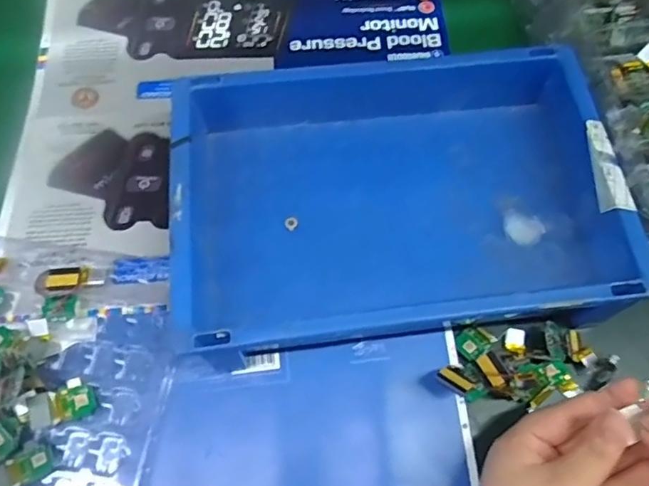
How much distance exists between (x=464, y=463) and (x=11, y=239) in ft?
1.196

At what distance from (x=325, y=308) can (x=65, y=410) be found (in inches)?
7.45

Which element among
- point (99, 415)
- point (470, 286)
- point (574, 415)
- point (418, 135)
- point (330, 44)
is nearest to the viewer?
point (574, 415)

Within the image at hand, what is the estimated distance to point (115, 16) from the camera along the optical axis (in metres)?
0.538

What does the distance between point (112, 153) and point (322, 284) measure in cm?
20.6

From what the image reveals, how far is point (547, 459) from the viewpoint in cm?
31.7

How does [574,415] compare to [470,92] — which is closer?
[574,415]

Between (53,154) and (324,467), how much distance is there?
0.329 metres

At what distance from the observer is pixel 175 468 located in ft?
1.204

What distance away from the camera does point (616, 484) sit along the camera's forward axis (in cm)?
31.8

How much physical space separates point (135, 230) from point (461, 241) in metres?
0.251

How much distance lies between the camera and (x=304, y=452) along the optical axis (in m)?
0.372

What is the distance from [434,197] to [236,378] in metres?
0.206

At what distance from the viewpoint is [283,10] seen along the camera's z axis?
53.3 cm

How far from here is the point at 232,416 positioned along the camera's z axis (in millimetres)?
378

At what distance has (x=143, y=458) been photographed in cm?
36.9

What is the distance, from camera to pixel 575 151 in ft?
1.321

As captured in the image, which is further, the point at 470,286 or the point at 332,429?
the point at 470,286

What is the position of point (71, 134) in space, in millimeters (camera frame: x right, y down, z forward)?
(-213, -92, 483)

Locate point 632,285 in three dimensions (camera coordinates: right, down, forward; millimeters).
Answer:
(195, 27, 342)

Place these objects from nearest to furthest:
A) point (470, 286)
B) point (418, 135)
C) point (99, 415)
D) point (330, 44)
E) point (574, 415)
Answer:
point (574, 415) → point (99, 415) → point (470, 286) → point (418, 135) → point (330, 44)

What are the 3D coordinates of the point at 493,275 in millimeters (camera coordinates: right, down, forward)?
(128, 24, 414)

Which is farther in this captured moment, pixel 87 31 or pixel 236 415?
pixel 87 31
